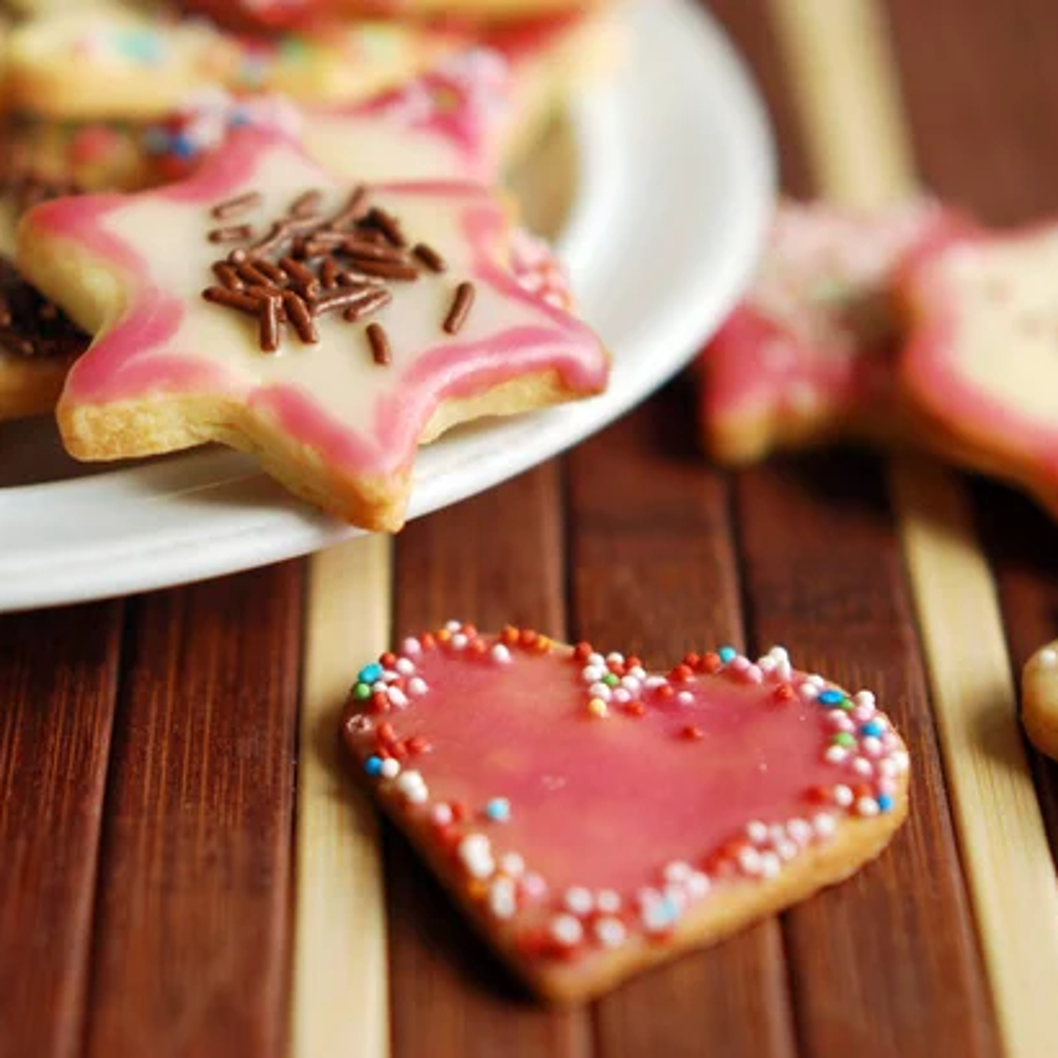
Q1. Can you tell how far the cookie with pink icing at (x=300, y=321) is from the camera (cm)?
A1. 27 cm.

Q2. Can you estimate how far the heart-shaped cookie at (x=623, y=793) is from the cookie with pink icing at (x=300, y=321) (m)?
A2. 0.06 m.

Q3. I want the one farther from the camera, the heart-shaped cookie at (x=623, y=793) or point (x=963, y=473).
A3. Point (x=963, y=473).

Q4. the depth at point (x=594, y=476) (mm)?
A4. 315 mm.

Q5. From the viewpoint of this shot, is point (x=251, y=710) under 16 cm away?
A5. No.

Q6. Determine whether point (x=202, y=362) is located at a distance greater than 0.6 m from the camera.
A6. No.

